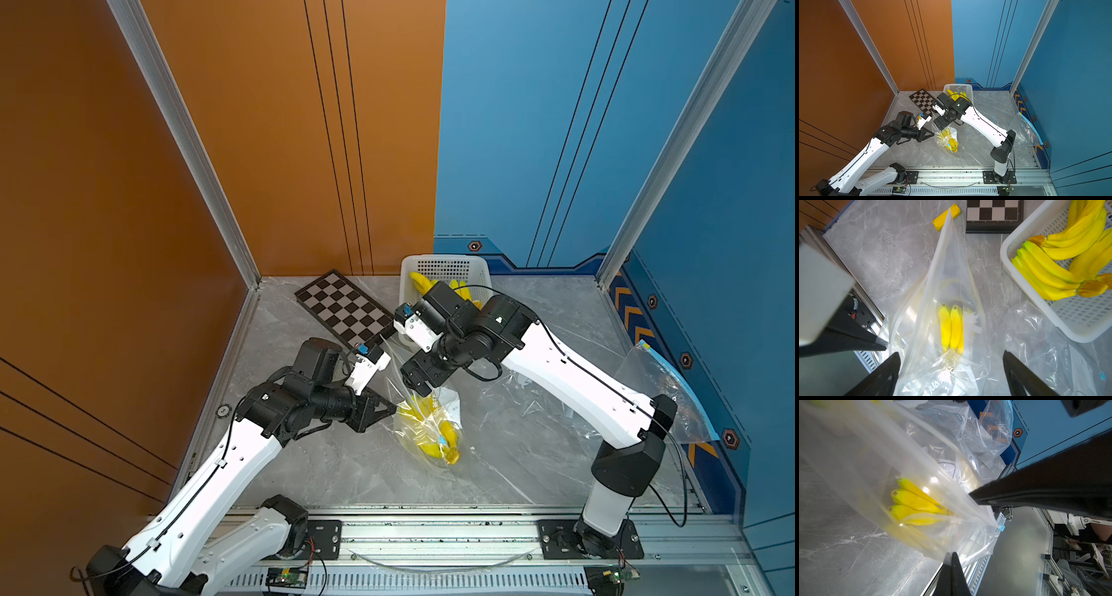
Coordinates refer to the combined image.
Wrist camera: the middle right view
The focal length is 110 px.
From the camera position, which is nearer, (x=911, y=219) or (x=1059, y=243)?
(x=1059, y=243)

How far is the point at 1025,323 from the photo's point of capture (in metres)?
0.335

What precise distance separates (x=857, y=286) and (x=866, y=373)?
0.906 feet

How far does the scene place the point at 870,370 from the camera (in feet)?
1.203

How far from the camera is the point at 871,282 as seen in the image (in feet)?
1.235

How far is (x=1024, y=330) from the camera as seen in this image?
33.5cm

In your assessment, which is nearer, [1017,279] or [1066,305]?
[1017,279]

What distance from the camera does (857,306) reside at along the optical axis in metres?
0.369

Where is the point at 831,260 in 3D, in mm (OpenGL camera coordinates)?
(-431, 117, -391)

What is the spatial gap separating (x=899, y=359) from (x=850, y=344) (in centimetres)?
5.0

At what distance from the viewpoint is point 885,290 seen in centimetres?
37.2

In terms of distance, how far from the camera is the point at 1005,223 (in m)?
0.313

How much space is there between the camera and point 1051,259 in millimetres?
296

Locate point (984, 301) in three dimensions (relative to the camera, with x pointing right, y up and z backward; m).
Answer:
(0.103, -0.016, -0.347)

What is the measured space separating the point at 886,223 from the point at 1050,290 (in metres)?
0.540

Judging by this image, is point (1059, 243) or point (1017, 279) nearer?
point (1017, 279)

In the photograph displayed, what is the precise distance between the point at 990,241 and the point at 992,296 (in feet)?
0.532

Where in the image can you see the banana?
(949, 327)
